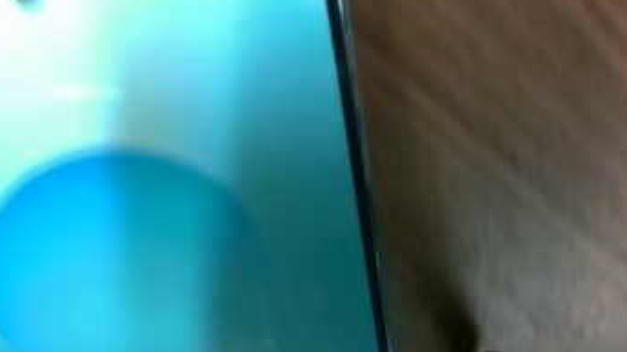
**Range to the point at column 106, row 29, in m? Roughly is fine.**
0.07

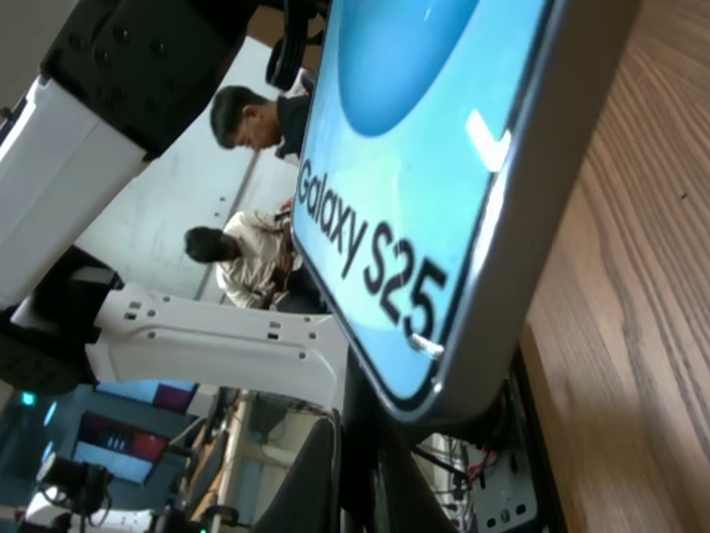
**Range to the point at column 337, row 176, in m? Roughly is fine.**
0.07

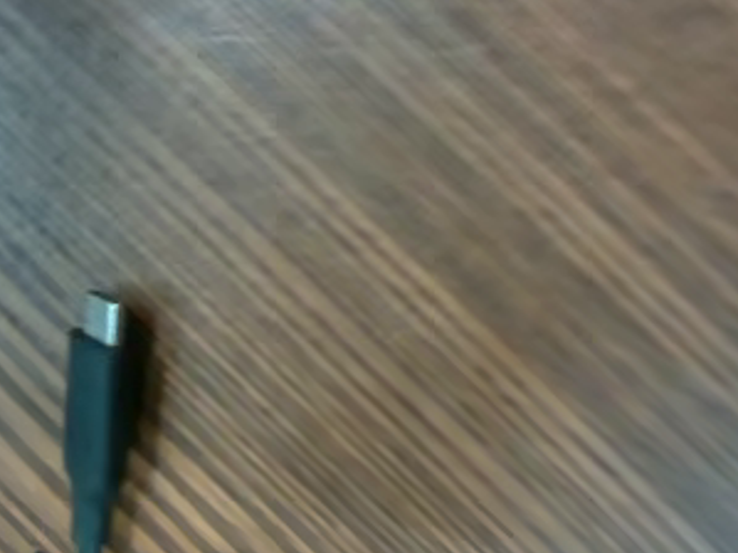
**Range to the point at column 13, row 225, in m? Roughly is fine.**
0.12

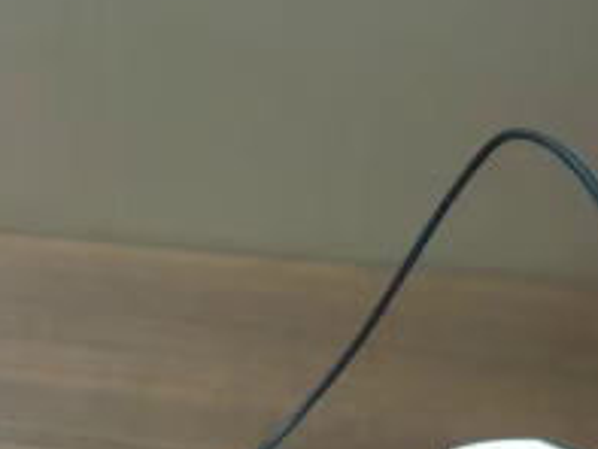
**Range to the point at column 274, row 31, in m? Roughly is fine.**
0.58

